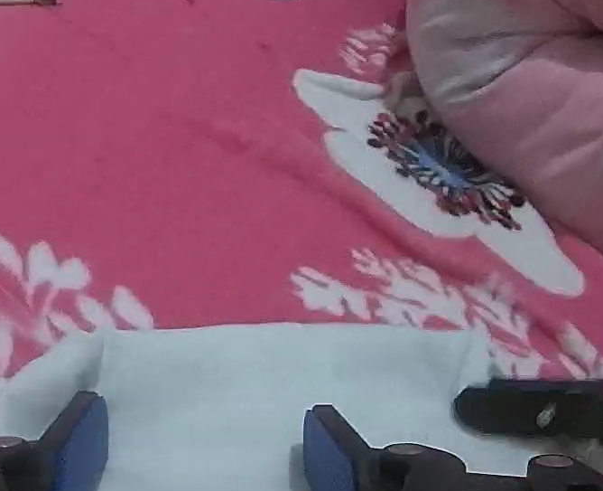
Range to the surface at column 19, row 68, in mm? 313 mm
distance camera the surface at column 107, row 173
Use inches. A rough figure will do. 11 in
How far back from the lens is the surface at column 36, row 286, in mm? 208 mm
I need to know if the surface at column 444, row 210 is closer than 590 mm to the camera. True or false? true
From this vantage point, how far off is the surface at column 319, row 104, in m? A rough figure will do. 0.45 m
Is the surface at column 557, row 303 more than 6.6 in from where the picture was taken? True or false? true
